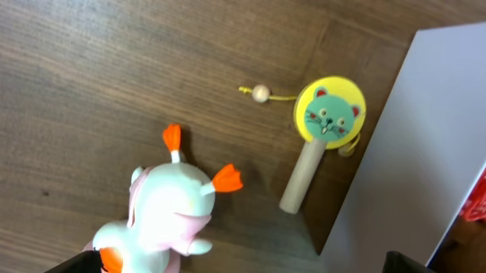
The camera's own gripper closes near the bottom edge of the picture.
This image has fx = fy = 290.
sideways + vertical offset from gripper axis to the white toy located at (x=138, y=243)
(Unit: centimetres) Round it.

7 left, then 6 down

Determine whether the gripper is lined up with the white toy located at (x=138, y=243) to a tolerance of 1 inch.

No

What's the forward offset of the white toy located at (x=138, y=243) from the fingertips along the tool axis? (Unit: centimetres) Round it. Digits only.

7

